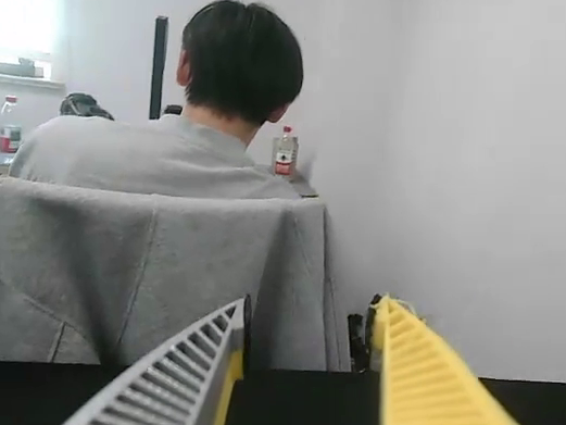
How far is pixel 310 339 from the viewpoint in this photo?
2.294 feet

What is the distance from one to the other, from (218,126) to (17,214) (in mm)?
325

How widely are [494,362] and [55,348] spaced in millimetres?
1020

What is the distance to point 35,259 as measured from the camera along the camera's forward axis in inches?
20.86

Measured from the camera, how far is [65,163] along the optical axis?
634 millimetres

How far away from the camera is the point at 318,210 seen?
27.29 inches

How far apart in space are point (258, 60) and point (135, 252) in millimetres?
344

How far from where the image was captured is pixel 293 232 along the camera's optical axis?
26.11 inches

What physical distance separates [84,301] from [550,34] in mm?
1105

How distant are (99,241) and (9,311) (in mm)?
118

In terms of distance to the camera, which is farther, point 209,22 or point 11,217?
point 209,22

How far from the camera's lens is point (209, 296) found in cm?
59.8

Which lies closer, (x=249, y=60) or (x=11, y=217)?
(x=11, y=217)

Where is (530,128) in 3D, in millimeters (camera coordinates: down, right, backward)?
(-192, 567, -1140)

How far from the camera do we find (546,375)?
103.9 cm

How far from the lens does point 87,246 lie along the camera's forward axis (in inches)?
21.35

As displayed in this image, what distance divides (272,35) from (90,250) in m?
0.41

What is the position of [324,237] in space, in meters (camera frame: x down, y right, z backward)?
(0.035, 0.058, -0.698)

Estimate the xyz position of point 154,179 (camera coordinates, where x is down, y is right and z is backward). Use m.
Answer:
(-0.043, -0.169, -0.647)

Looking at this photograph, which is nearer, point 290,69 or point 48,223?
point 48,223

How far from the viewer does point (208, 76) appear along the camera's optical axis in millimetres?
731
